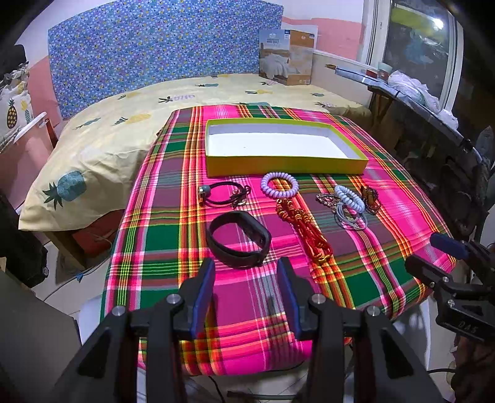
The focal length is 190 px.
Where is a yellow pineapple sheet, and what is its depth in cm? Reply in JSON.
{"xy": [85, 181], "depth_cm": 40.8}
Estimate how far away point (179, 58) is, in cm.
101.4
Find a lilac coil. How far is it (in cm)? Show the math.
Location: (270, 192)
Edges: (260, 185), (298, 185)
Size in pixels = 298 - 260 = 38 px
Real size ≈ 5.2 cm
Distance from the camera = focal length × real size / size in pixels = 190 × 5.2 / 38 = 26.0 cm
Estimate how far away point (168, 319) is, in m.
0.06
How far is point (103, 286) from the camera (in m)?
0.58
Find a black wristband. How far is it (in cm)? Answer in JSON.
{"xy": [238, 259], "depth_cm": 16.9}
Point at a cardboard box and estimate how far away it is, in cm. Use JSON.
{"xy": [286, 50], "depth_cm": 105.1}
